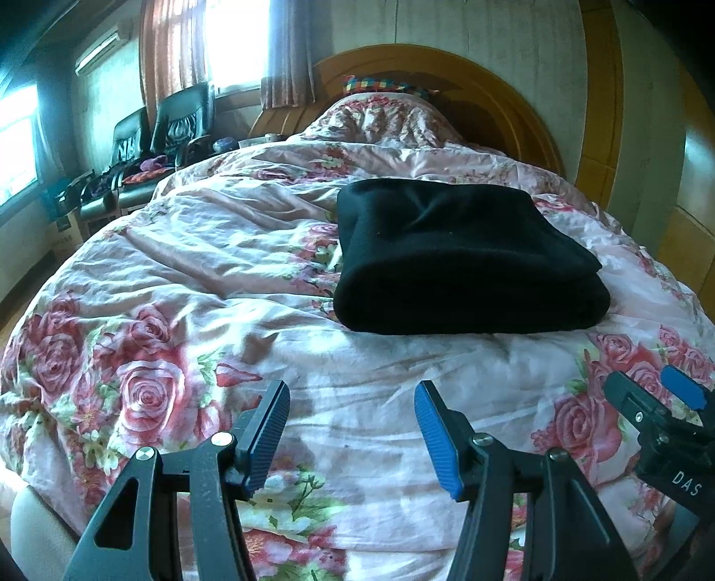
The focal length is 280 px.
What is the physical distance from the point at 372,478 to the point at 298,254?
0.24m

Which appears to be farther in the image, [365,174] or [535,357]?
[365,174]

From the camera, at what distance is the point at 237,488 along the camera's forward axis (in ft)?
0.19

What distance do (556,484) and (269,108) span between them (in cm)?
198.6

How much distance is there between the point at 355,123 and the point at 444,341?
4.229 ft

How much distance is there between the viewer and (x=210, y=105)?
53.26 inches

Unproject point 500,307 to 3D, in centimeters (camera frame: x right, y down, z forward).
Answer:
(11.9, -0.4, 19.6)

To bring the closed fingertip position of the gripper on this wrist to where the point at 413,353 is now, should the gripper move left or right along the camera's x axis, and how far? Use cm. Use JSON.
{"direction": "right", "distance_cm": 4.2}

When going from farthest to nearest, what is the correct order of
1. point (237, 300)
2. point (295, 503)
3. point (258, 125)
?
point (258, 125)
point (237, 300)
point (295, 503)

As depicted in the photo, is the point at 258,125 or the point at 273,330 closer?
the point at 273,330

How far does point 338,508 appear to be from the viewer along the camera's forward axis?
125 mm

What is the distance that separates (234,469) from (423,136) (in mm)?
1352

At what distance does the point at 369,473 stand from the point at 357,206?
0.740 ft

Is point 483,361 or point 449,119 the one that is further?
point 449,119

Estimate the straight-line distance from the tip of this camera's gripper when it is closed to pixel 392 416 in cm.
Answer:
4.3

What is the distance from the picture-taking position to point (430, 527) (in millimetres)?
112

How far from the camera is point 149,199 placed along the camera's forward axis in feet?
4.08

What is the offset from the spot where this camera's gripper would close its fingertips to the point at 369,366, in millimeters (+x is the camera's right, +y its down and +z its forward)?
(12, 0, 43)

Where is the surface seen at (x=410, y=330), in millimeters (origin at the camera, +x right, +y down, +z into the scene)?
(44, 13, 198)

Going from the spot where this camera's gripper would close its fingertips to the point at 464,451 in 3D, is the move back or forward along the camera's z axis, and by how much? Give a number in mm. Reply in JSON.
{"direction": "back", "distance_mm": 61}

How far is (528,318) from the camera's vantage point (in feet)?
0.66

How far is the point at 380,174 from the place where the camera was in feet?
1.94

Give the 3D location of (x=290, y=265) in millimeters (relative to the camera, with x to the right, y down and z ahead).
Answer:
(-63, -48, 280)

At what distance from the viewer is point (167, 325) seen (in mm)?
200

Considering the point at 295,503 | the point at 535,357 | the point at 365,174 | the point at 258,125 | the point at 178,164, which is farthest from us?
the point at 258,125

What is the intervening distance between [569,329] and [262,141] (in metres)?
1.88

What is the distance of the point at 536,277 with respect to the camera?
0.19m
